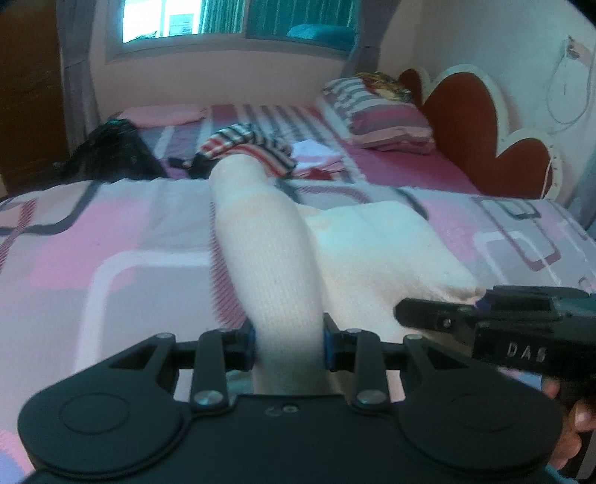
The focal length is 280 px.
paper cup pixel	No paper cup in this image.
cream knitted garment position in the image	(271, 256)
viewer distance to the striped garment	81.3 centimetres.
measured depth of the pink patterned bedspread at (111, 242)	29.5 centimetres.
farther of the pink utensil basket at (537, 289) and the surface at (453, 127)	Not in frame.
